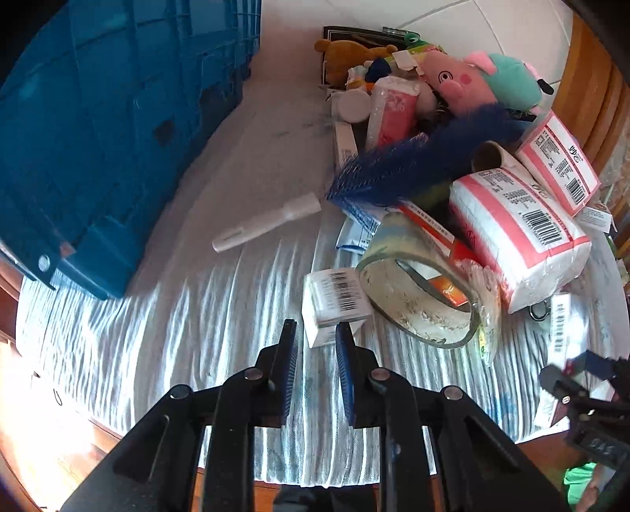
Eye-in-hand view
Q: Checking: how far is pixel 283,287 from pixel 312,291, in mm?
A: 75
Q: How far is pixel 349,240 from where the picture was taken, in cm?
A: 23.4
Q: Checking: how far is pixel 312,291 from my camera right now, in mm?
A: 139
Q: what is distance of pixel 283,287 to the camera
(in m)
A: 0.209
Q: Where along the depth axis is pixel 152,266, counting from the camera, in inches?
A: 8.5
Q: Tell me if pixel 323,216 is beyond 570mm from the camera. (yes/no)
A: no
